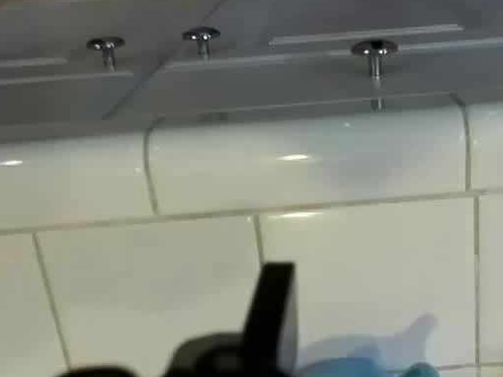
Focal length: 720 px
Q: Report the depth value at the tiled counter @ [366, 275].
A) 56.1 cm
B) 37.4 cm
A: B
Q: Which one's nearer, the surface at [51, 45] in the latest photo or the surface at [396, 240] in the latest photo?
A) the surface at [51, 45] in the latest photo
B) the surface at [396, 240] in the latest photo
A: B
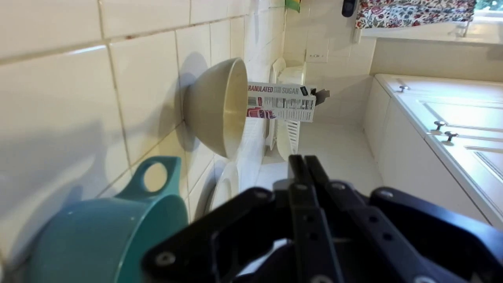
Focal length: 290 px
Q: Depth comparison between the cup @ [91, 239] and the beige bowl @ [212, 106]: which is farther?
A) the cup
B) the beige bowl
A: B
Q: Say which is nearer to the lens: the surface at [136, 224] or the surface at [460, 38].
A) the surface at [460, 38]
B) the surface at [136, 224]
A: B
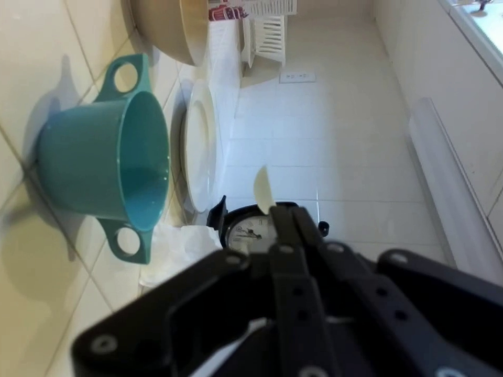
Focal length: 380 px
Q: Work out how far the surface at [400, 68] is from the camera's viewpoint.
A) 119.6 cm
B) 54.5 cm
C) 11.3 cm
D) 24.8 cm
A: A
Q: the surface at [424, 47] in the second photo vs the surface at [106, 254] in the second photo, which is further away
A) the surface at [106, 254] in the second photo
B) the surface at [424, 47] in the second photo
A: B
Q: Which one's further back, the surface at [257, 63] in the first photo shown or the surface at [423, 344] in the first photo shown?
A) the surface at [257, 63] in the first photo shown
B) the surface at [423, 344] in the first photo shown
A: A
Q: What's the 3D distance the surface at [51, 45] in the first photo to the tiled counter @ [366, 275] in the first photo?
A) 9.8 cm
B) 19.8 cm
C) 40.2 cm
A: C
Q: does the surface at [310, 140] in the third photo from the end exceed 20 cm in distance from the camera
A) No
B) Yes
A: B
